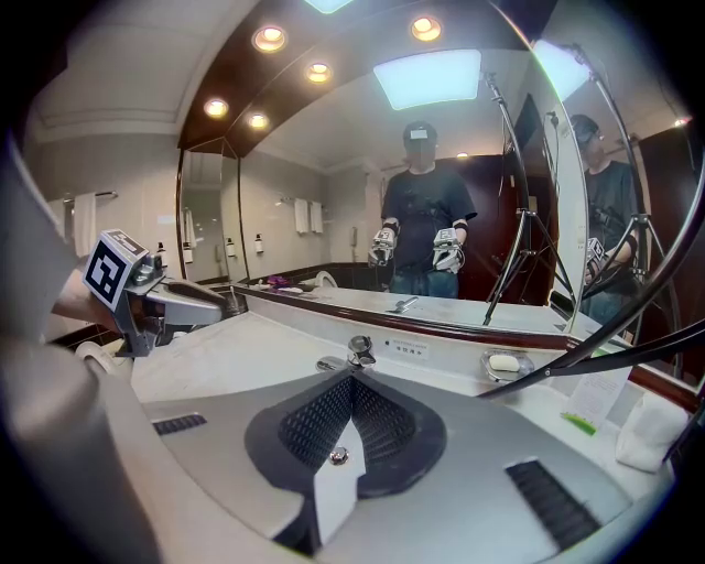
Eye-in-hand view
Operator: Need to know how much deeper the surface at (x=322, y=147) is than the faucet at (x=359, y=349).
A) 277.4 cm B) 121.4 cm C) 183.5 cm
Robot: B
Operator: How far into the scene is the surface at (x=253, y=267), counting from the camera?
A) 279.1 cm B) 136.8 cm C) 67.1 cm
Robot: B
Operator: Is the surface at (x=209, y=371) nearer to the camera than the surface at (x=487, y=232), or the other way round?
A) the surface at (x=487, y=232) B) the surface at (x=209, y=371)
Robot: B
